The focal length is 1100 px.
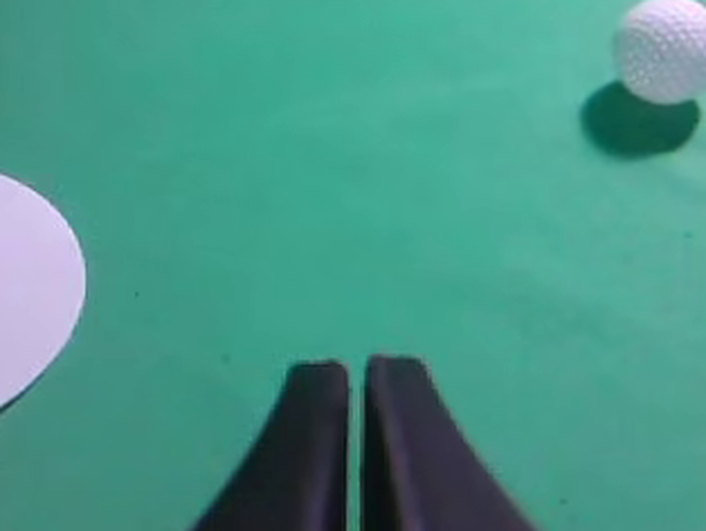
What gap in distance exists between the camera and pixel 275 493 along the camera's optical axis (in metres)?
0.090

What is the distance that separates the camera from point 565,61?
1.427 feet

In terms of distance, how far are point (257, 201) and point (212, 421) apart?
0.091 meters

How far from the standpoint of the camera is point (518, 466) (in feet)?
1.024

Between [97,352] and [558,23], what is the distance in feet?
0.769

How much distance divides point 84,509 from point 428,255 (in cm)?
13.3

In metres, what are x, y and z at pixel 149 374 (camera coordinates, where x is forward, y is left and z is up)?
(0.335, 0.061, -0.032)

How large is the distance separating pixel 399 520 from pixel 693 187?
32.2 centimetres

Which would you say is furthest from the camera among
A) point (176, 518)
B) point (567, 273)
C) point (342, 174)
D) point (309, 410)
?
point (342, 174)

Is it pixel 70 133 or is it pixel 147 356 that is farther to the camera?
pixel 70 133

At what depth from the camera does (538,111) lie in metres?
0.414

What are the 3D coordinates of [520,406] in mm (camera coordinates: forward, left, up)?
(325, -48, -40)

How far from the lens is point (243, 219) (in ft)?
1.242

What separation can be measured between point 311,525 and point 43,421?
0.836 feet

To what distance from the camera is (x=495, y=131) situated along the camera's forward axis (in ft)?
1.334

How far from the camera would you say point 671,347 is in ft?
1.112

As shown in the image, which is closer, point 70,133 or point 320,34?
point 70,133

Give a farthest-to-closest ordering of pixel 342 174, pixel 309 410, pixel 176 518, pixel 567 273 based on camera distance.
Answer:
pixel 342 174, pixel 567 273, pixel 176 518, pixel 309 410

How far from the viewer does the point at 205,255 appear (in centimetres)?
36.8

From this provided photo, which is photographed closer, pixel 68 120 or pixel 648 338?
pixel 648 338

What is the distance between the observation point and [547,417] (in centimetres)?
32.3

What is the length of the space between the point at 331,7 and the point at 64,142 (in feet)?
0.427

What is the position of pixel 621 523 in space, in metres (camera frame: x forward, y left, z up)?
(0.300, -0.070, -0.067)
